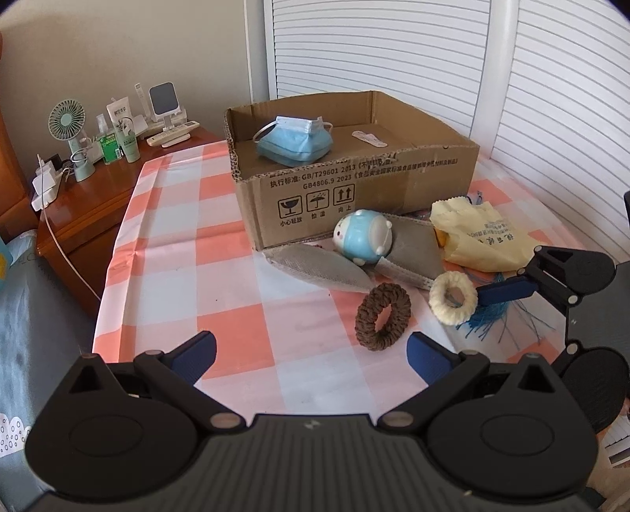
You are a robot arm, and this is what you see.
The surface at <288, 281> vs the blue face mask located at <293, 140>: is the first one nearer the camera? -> Yes
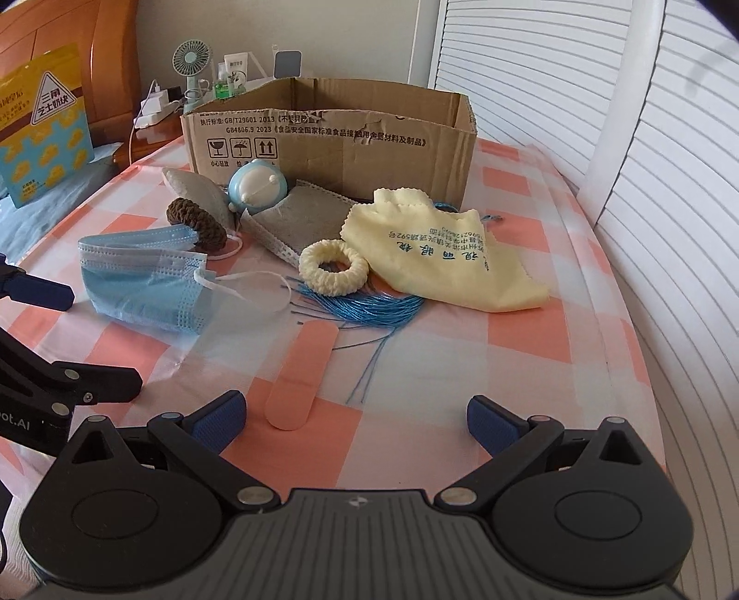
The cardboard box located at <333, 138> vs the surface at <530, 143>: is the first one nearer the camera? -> Yes
